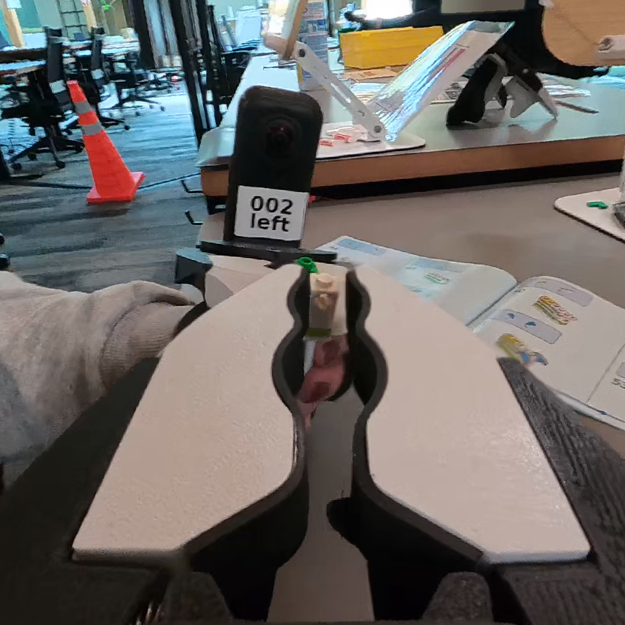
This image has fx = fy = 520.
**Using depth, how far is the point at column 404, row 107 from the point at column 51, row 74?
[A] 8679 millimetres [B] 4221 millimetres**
B

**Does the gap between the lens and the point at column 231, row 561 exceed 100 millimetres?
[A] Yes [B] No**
B

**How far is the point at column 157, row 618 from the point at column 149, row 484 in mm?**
17 millimetres.

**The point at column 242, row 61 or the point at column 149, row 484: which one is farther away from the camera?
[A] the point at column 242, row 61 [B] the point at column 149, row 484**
A

